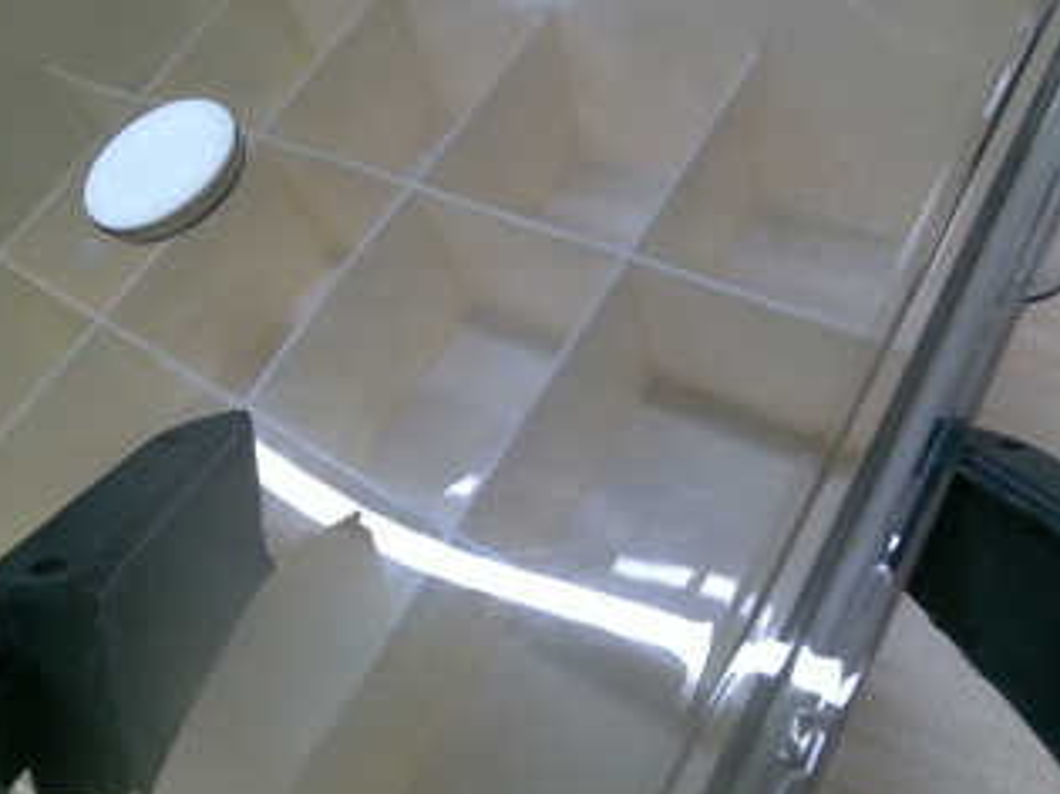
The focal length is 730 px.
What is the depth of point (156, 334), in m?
0.188
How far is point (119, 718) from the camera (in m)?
0.064
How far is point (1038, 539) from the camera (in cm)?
6.8
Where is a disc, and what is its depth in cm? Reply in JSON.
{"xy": [163, 163], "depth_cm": 14.7}
